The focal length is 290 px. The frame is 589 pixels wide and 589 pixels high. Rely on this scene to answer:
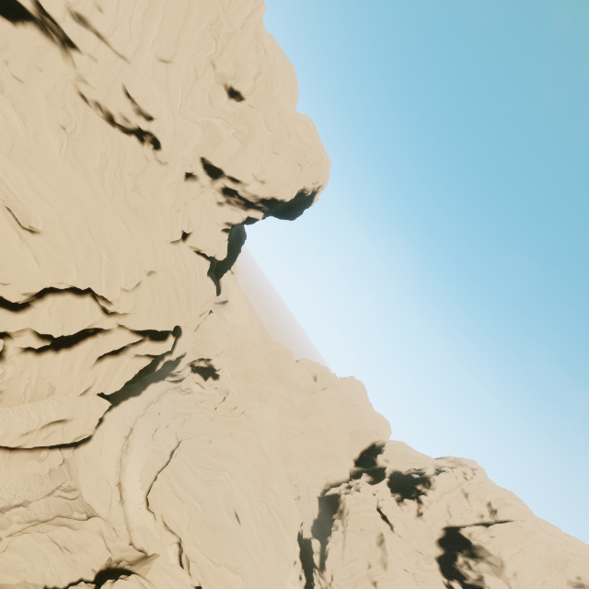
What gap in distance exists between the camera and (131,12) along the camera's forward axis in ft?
84.3

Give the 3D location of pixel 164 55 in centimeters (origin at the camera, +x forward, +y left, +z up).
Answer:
(2895, 1280, 2348)

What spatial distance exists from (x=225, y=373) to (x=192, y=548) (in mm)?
46431

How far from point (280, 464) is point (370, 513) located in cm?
1900

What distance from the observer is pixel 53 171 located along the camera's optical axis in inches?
938

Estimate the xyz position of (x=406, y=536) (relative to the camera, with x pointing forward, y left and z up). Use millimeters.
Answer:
(53625, -20361, -43989)

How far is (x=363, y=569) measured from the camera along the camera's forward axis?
49625 mm

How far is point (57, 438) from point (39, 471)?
2962 millimetres

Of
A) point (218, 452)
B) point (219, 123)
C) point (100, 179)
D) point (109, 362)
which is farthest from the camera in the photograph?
point (218, 452)

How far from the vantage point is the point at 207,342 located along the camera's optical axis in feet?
178

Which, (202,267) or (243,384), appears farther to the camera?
(243,384)

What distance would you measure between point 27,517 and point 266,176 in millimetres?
37556

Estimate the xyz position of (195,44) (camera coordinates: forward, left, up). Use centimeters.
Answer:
(3111, 1045, 2639)

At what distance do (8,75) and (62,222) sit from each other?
12.9 meters

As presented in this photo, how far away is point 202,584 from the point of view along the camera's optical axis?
107 feet

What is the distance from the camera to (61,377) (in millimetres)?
25594

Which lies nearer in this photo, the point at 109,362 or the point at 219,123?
the point at 109,362

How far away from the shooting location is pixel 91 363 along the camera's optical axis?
27203mm

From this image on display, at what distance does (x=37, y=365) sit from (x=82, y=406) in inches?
240

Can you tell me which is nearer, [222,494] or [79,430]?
[79,430]

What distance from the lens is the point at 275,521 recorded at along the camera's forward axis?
139 feet

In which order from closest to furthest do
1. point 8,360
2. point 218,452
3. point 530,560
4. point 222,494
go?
point 8,360
point 222,494
point 218,452
point 530,560

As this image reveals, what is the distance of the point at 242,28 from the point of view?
115ft
